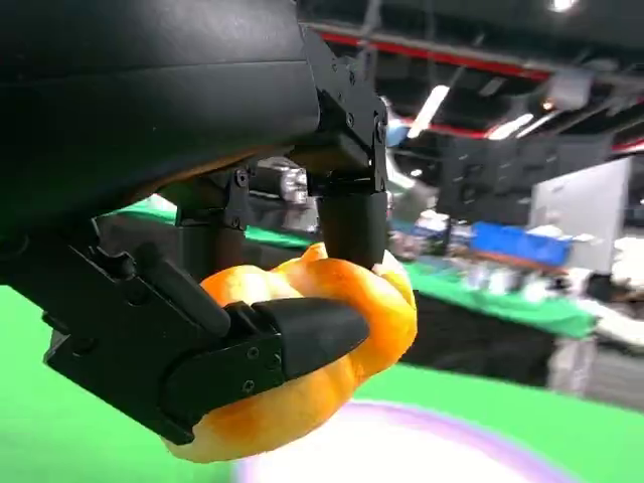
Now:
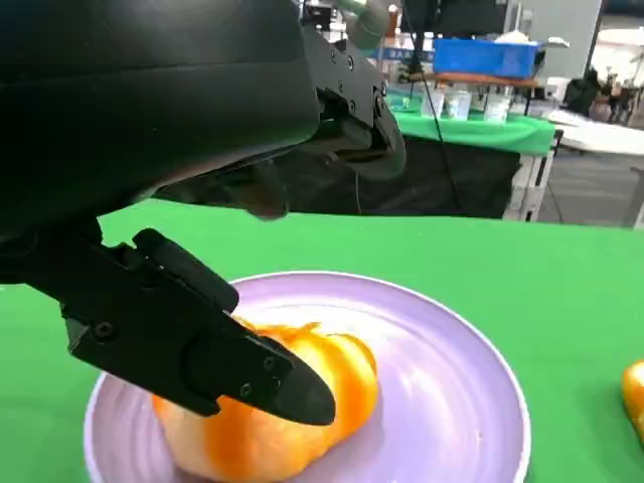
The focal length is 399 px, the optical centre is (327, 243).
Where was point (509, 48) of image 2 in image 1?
[542, 238]
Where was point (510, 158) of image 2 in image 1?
[547, 338]
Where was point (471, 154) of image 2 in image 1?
[508, 329]
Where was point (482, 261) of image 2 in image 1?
[548, 430]
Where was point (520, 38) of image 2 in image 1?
[554, 231]
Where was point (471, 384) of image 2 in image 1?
out of view
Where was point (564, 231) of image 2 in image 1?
[625, 416]
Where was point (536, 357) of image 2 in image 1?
out of view
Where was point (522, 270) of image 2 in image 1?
[594, 447]
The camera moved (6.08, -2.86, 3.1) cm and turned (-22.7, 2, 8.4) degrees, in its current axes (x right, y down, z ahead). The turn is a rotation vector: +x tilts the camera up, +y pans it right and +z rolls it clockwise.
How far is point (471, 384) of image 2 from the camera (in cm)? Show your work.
Same point in image 1: out of view, so can't triangulate
Depth ≈ 21.1 cm
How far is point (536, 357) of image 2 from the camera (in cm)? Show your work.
Same point in image 1: out of view, so can't triangulate
Depth ≈ 25.9 cm
